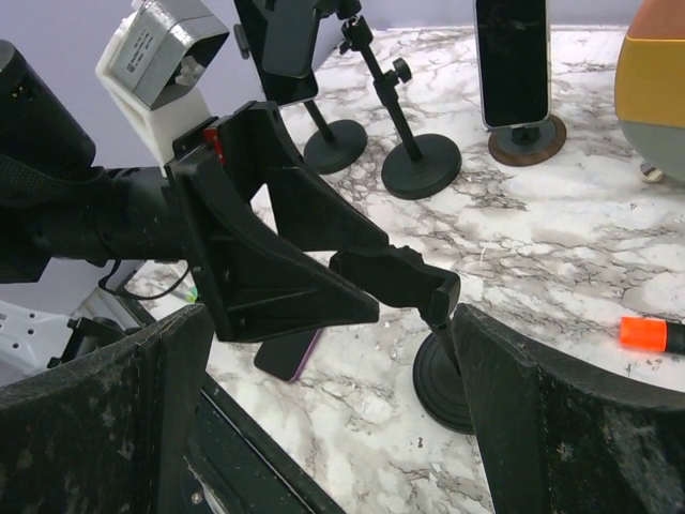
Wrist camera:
To be level with the orange marker seen at (x=648, y=334), the gripper must still advance 0.10 metres.
The lateral move that lines the hand up with the orange marker seen at (x=648, y=334) is 0.26 metres right.
